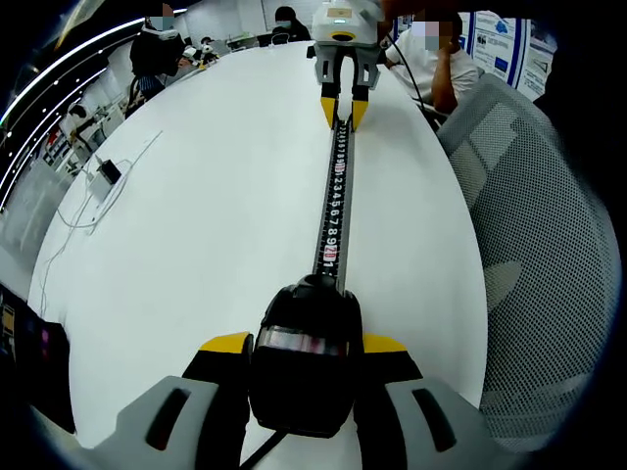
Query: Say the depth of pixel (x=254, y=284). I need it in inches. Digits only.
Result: 6.7
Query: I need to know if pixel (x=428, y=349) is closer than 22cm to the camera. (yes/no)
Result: yes
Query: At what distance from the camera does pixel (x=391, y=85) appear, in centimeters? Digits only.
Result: 37.7
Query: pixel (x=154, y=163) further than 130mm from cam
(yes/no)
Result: yes
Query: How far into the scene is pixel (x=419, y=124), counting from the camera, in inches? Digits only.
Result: 11.0
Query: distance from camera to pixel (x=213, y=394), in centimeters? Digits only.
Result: 5.0
